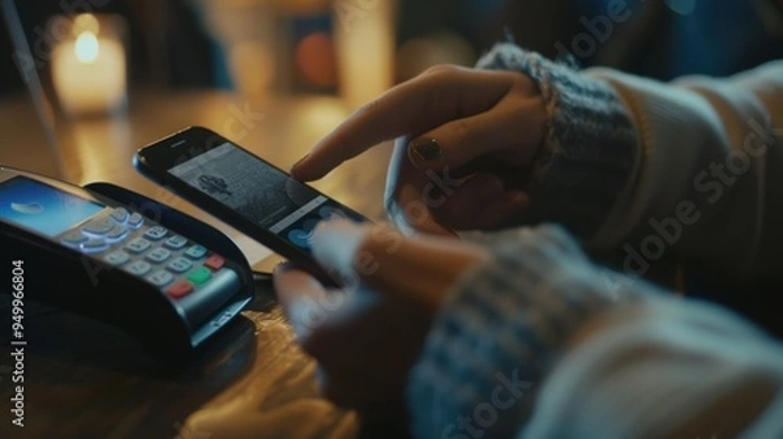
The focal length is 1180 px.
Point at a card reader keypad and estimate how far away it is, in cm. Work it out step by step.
Pixel: (146, 251)
Edges: (68, 230), (218, 275)
Span in the image = sqrt((218 - 68)**2 + (275 - 230)**2) = 157 px
Physical span ~ 7.5 cm
Distance = focal length * physical span / span in the image = 1180 * 7.5 / 157 = 56.4 cm
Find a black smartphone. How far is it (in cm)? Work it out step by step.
Pixel: (240, 190)
Edges: (149, 145), (363, 221)
Span in the image = sqrt((363 - 149)**2 + (221 - 145)**2) = 227 px
Physical span ~ 11.5 cm
Distance = focal length * physical span / span in the image = 1180 * 11.5 / 227 = 59.8 cm
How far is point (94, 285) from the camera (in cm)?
54.9
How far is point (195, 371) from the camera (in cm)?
54.9
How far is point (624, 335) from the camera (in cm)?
42.8
